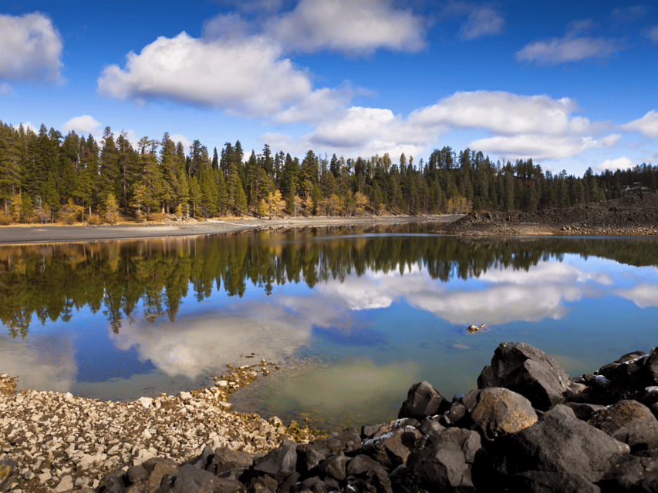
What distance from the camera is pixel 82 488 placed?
5480 millimetres

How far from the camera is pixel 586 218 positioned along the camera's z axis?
74538 millimetres

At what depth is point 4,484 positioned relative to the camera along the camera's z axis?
5.67 meters

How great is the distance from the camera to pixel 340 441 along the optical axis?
21.0ft

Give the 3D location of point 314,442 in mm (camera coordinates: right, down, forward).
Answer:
(-250, 3322, 6453)

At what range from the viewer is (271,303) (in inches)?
720

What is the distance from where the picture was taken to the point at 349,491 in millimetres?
5079

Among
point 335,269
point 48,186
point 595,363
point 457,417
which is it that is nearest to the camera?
point 457,417

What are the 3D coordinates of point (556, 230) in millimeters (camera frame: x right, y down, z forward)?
(42714, -2924, 72156)

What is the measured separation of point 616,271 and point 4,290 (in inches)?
1575

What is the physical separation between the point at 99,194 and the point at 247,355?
78.1 metres

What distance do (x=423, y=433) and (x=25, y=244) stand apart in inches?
2267

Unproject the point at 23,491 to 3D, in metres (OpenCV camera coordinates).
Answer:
(-4.52, 3.63, 5.61)

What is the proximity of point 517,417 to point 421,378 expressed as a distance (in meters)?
4.50

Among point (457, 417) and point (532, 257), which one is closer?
point (457, 417)

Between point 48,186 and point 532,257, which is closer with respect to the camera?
point 532,257

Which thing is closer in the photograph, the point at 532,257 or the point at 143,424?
the point at 143,424

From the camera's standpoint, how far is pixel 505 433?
18.9ft

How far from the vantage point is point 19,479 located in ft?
19.1

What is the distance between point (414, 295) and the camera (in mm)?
20307

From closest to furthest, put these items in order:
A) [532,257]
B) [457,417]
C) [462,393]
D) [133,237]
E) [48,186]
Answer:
[457,417] < [462,393] < [532,257] < [133,237] < [48,186]

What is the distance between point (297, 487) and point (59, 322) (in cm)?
1416

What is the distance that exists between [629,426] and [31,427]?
1002 centimetres
